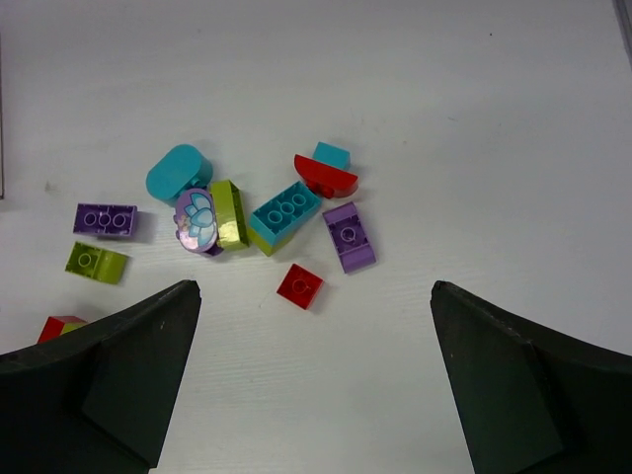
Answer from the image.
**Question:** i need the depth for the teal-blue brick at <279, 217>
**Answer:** approx. 34.9 cm

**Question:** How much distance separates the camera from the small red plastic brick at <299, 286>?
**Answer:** approx. 35.5 cm

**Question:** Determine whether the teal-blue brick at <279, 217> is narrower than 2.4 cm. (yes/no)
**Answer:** no

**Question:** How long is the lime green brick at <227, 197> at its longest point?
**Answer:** approx. 6.6 cm

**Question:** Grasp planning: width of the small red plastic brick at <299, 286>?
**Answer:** approx. 3.2 cm

